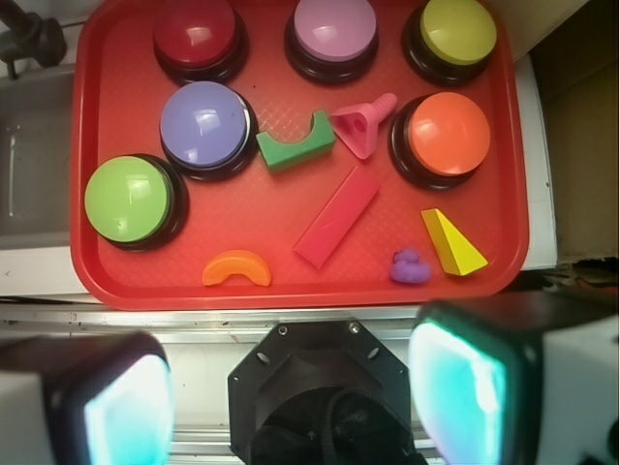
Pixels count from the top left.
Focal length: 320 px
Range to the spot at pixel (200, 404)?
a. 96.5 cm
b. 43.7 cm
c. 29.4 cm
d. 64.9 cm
c. 29.4 cm
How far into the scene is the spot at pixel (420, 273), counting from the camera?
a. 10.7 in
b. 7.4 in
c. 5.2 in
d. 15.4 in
a. 10.7 in
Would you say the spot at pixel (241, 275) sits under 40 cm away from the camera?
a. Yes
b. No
a. Yes
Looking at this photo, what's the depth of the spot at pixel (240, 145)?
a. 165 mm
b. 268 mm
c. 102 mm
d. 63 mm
b. 268 mm
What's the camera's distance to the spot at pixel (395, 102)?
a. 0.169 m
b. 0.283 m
b. 0.283 m
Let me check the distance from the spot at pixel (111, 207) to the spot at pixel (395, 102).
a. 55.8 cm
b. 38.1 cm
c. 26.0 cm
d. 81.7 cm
c. 26.0 cm
